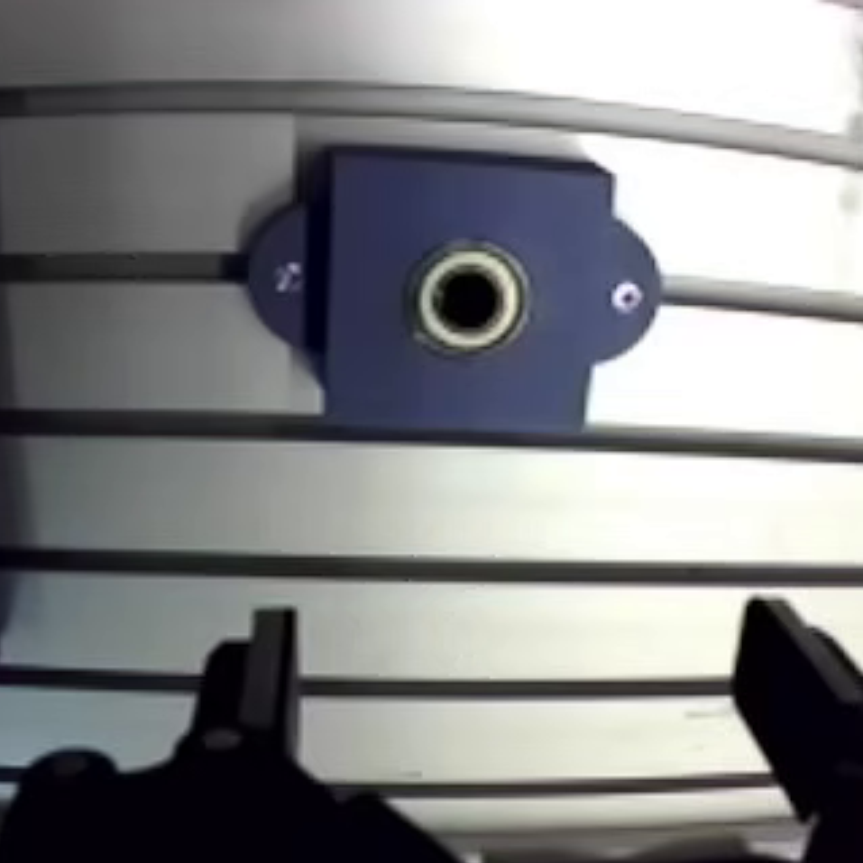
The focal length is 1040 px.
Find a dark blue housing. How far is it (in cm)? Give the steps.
Pixel: (377, 347)
Endpoints: (243, 280), (662, 297)
Apparent size = sqrt((662 - 243)^2 + (297 - 280)^2) = 419 px
Actual size ≈ 12.1 cm
Distance = focal length * actual size / apparent size = 1040 * 12.1 / 419 = 30.0 cm
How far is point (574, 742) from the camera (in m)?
0.38
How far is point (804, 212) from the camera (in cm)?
28.3
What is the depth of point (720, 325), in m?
0.30
